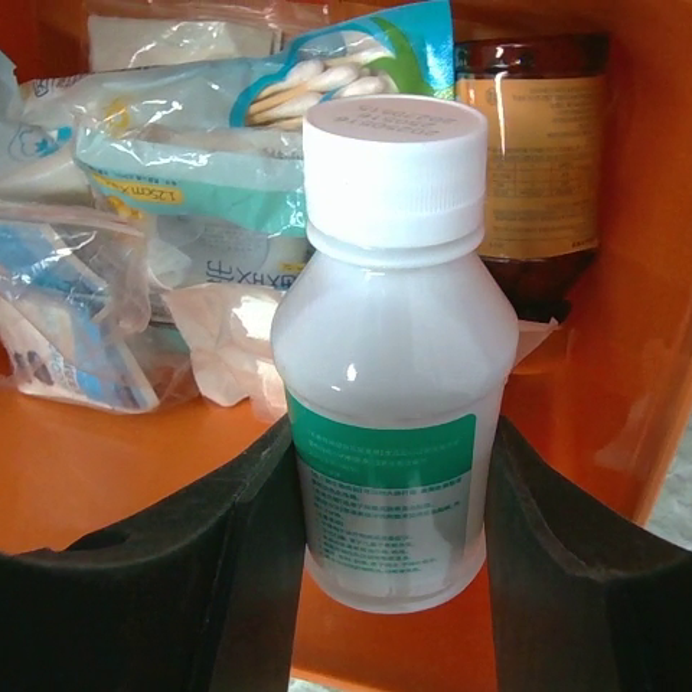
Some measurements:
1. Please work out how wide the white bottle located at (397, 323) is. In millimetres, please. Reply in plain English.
Roughly 41 millimeters.
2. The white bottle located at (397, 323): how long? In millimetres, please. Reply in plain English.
It comes to about 99 millimeters.
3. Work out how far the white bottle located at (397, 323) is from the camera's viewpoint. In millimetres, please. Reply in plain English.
That's 97 millimeters.
